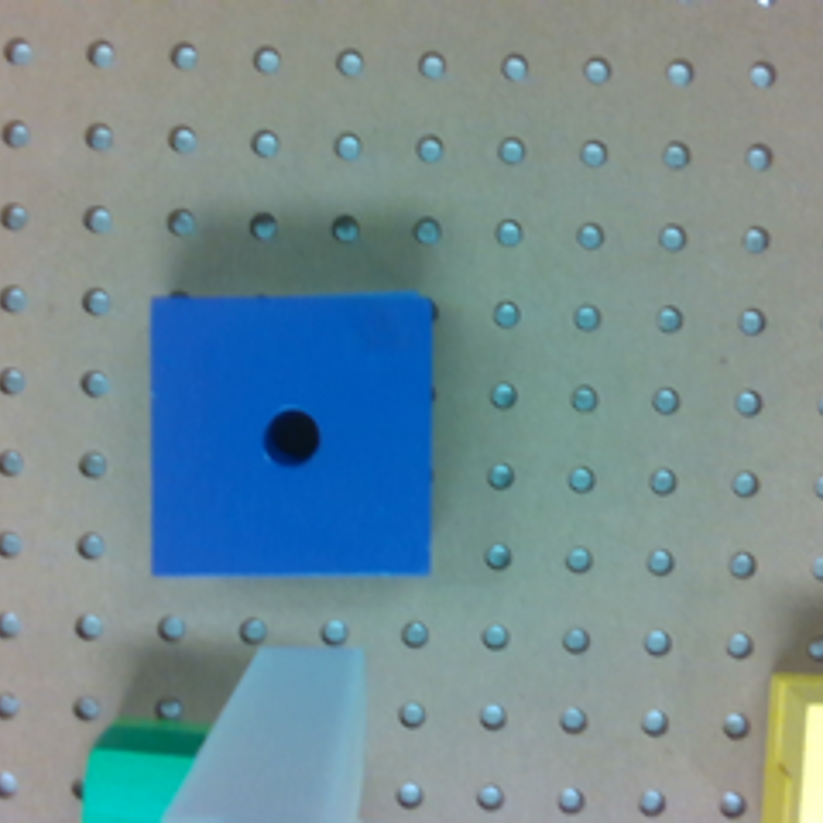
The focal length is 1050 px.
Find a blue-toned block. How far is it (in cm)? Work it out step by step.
Position in the image: (293, 402)
Opposite edges: (152, 433), (430, 433)
Span in the image = 430 - 152 = 278 px
Actual span ≈ 7.9 cm
Distance from the camera = focal length × actual span / span in the image = 1050 × 7.9 / 278 = 29.8 cm
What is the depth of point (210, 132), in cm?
32.7
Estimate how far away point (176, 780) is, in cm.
30.2
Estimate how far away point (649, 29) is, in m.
0.326
